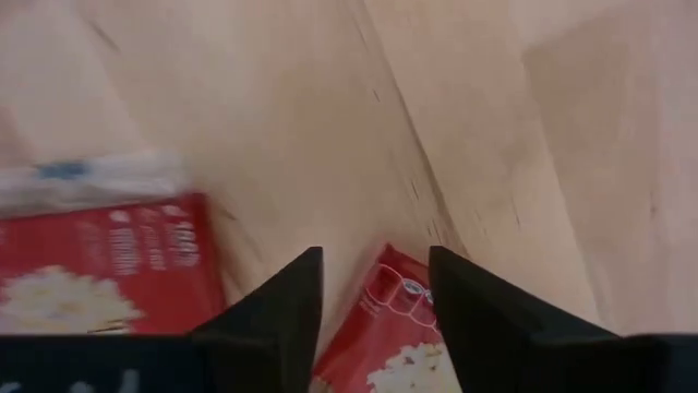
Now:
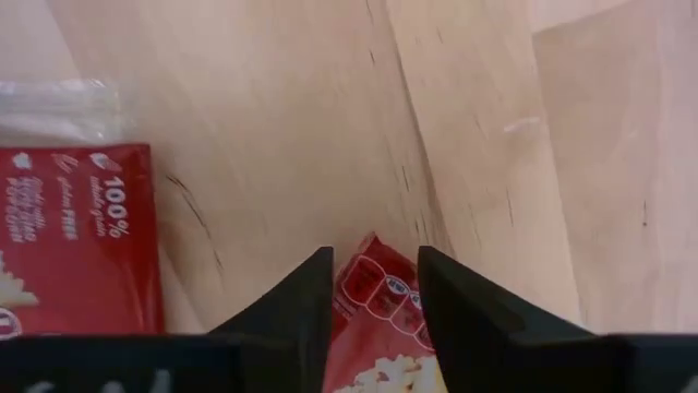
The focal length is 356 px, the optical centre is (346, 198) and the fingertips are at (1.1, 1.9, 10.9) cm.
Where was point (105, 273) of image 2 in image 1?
[186, 293]
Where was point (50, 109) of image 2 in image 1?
[131, 174]
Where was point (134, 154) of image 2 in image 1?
[196, 203]
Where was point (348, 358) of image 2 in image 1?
[378, 347]
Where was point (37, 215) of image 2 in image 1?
[134, 255]
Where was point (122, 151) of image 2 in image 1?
[186, 201]
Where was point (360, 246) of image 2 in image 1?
[378, 255]
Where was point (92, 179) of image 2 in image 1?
[168, 225]
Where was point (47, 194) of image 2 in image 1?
[139, 239]
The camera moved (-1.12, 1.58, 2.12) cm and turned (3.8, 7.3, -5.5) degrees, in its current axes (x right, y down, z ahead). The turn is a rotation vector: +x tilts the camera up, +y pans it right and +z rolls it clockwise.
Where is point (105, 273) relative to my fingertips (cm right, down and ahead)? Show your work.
Same point in image 1: (186, 293)
Lens distortion: small
Corrected for the turn = (186, 293) rotated by (-3.8, -7.3, 5.5) degrees = (113, 307)
Shift in y = 307 - 273 = 34 px
Pixels from centre = 307 - 198 = 109 px
Depth = (focal length · move down - pixels from centre · move ahead) / shift = (356 · 1.58 - 109 · 2.12) / 34 = (562.48 - 231.08) / 34 = 331.4 / 34 = 9.7 cm
Right of the camera = (x - centre x) · depth / focal length = (105 - 346) · 9.7 / 356 = -6.6 cm
Down from the camera = (y - centre y) · depth / focal length = (273 - 198) · 9.7 / 356 = 2.0 cm
Offset = (right, down, depth) - fingertips = (-6.6, 2.0, 9.7) - (1.1, 1.9, 10.9) = (-7.7, 0.1, -1.2) cm
Between the fingers? no
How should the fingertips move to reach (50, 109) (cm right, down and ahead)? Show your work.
Same point in image 1: (131, 174)
Lens distortion: small
Corrected for the turn = (131, 174) rotated by (-3.8, -7.3, 5.5) degrees = (67, 172)
Shift in y = 172 - 109 = 63 px
Pixels from centre = 172 - 198 = -26 px
Depth = (focal length · move down - pixels from centre · move ahead) / shift = (356 · 1.58 - (-26) · 2.12) / 63 = (562.48 - (-55.12)) / 63 = 617.6 / 63 = 9.8 cm
Right of the camera ≈ -8.3 cm
Down from the camera ≈ -2.5 cm
Offset = (right, down, depth) - fingertips = (-8.3, -2.5, 9.8) - (1.1, 1.9, 10.9) = (-9.4, -4.4, -1.1) cm
Between the fingers? no
